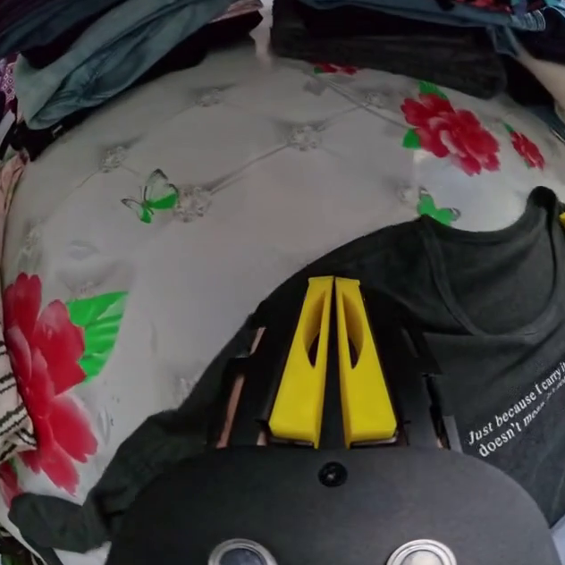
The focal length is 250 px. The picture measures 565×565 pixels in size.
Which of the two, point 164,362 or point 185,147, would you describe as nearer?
point 164,362

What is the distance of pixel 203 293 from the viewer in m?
0.199

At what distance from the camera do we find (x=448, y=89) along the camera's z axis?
27.3 cm

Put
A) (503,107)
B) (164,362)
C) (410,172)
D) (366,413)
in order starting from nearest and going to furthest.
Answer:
(366,413) → (164,362) → (410,172) → (503,107)

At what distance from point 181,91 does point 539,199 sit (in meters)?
0.520

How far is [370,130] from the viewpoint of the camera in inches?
9.56

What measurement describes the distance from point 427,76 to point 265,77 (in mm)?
251

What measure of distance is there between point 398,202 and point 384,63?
24.9 centimetres

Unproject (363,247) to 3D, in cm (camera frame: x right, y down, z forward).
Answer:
(6.9, -3.1, 20.7)

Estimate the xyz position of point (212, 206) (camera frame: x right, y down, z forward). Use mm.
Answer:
(-64, -66, 217)

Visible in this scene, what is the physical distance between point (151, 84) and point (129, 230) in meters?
0.234

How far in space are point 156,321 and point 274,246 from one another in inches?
4.49

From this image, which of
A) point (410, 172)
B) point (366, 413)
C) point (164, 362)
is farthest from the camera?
point (410, 172)

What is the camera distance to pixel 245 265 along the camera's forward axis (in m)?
0.205

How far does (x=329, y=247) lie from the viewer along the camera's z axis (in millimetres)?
208

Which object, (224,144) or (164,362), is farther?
(224,144)

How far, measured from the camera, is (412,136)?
0.243 meters

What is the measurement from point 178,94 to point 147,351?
0.974ft

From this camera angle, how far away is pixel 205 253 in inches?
8.15

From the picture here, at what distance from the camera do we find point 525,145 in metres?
0.254

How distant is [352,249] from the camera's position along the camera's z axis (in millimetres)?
206

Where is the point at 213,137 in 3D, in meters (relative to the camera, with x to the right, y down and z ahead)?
(-0.079, -0.149, 0.237)
